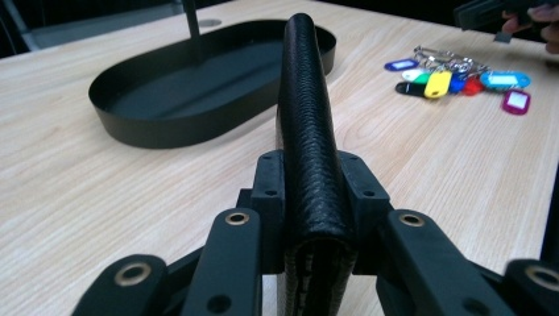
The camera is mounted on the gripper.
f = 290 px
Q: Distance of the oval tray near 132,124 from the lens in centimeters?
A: 22.7
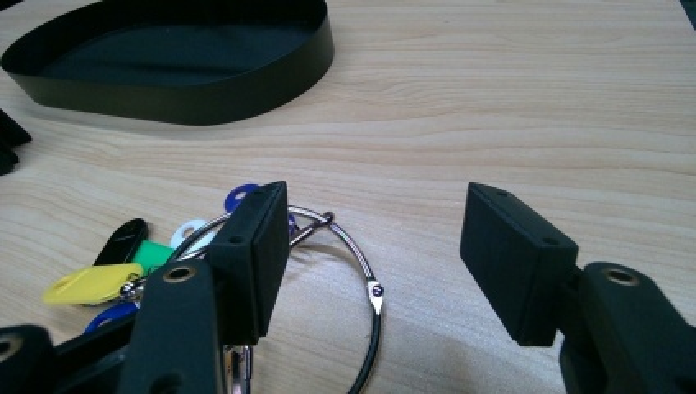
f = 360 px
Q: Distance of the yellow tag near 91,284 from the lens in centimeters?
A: 14.3
